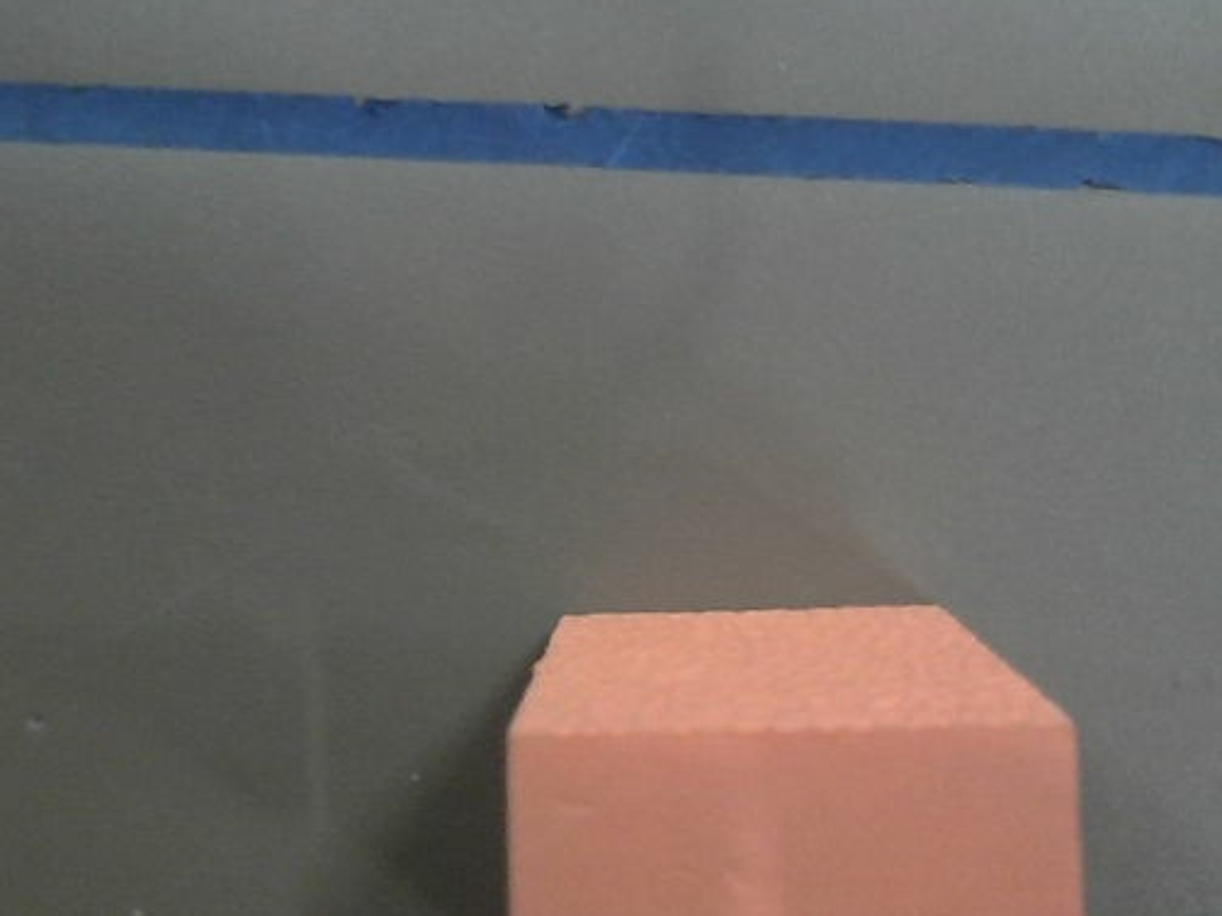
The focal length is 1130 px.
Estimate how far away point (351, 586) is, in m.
0.18
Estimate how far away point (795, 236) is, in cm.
18.2
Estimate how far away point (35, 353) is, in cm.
18.0
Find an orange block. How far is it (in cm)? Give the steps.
Location: (793, 771)
Endpoints: (506, 765), (1077, 765)
Span in pixels = 1077 − 506 = 571 px
True span ≈ 5.9 cm
Depth = focal length × true span ÷ span in pixels = 1130 × 5.9 ÷ 571 = 11.7 cm
